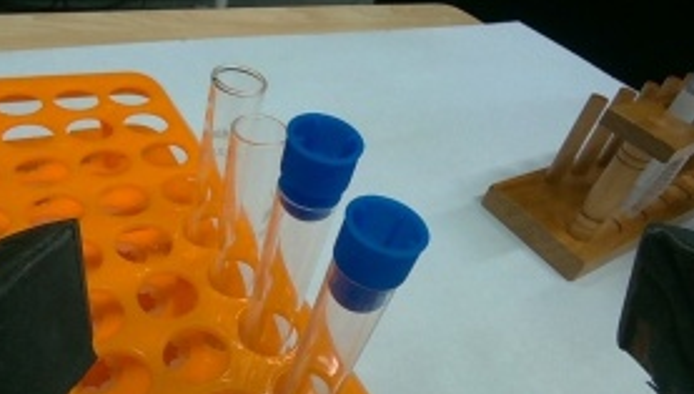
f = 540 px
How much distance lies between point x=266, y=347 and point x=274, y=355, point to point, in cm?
0.3 centimeters.
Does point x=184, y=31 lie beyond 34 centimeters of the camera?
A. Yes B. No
A.
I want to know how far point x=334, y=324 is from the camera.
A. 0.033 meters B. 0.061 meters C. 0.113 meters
C.
